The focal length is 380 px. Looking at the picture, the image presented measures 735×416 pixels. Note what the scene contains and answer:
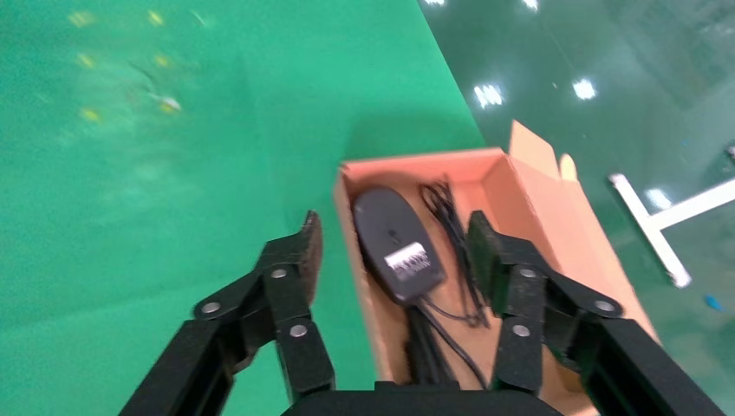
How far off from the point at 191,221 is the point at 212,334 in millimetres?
260

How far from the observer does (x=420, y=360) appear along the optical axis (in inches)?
12.37

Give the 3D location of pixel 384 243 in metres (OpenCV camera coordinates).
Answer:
(0.012, 0.027, 0.326)

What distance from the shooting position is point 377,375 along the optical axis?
12.27 inches

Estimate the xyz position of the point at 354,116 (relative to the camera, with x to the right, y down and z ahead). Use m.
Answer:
(-0.018, -0.108, 0.428)

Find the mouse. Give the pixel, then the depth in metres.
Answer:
(394, 242), 0.329 metres

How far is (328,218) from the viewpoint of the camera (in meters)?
0.37

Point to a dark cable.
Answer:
[418, 347]

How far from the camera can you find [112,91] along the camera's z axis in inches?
13.86

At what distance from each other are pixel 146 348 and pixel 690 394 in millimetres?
307

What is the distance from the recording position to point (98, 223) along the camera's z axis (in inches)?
11.75

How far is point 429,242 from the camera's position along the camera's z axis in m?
0.34

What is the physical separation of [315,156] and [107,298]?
216 mm

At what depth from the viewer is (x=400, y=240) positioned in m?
0.33

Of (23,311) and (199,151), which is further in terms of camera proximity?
(199,151)

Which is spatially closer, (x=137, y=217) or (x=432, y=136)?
(x=137, y=217)

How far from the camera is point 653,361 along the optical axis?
0.08 metres

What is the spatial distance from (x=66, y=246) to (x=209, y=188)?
0.11 meters
